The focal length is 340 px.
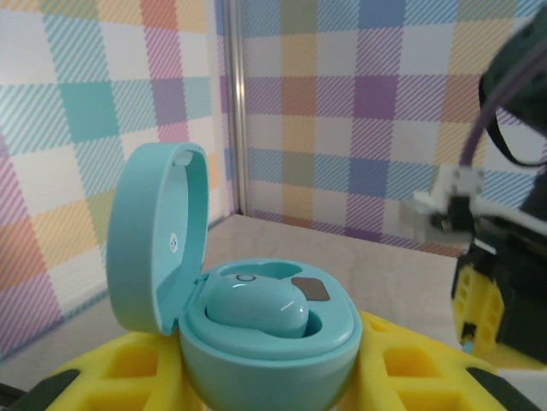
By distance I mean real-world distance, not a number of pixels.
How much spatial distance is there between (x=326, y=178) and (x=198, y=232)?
2.438 feet

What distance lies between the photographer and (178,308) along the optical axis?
7.3cm

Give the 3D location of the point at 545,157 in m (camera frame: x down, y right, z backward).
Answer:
(-0.088, 0.500, -0.599)

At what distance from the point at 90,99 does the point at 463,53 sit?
2.153 feet

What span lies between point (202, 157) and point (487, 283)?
24.7cm

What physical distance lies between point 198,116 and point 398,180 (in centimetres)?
47.0

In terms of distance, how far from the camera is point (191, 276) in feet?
0.298

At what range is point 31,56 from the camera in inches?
17.63

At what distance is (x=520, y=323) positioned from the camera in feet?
0.667

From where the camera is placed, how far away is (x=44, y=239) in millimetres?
497

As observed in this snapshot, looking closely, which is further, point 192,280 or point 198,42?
point 198,42

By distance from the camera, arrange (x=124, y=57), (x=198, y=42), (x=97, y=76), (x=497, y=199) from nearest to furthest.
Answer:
(x=97, y=76), (x=124, y=57), (x=497, y=199), (x=198, y=42)

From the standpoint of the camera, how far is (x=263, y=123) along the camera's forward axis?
854mm

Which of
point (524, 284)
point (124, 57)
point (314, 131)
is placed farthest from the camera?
point (314, 131)

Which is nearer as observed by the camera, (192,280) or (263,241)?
(192,280)

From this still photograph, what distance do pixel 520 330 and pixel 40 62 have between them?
0.602 m

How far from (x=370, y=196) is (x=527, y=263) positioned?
0.590 m

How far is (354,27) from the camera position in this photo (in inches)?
26.84

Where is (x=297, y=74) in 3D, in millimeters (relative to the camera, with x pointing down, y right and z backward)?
(-302, 67, -770)

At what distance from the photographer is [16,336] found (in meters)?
0.481

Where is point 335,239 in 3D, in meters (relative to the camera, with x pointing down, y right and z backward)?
(0.073, 0.149, -0.747)

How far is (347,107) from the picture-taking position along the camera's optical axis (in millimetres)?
742

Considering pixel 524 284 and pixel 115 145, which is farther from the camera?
pixel 115 145
